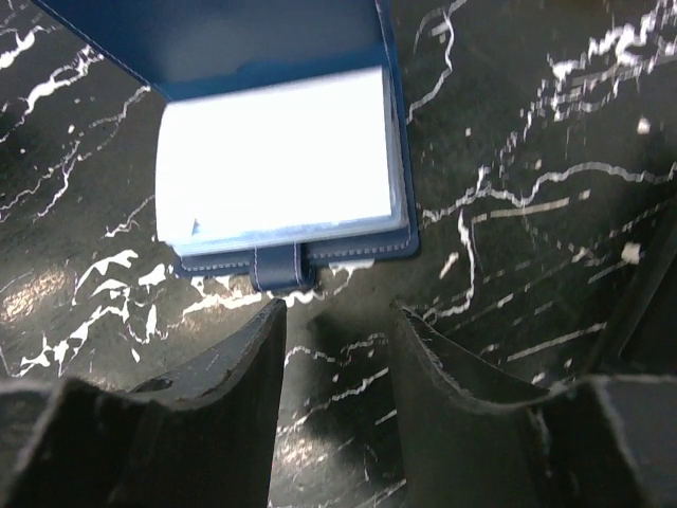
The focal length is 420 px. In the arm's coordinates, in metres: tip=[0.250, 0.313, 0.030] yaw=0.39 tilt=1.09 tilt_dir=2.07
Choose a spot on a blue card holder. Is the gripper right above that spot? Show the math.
Blue card holder: at (134, 32)
Spot straight below the gripper: (347, 315)
Gap right in the picture ≈ -0.058 m
Gap up in the picture ≈ 0.089 m
Picture right, in the arm's axes = (cos(yaw), sin(yaw)) = (cos(0.39), sin(0.39)) = (0.925, 0.380)
Picture up, in the arm's axes = (-sin(yaw), cos(yaw)) = (-0.380, 0.925)
Move = gap right × picture right + gap up × picture up = -0.058 × (0.925, 0.380) + 0.089 × (-0.380, 0.925) = (-0.087, 0.060) m
New position = tip + move = (0.250, 0.313) + (-0.087, 0.060) = (0.163, 0.373) m
Length of the move = √((-0.087)² + 0.060²) = 0.106 m
Lined up (within 0.02 m)? 0.106 ≥ 0.02, so no
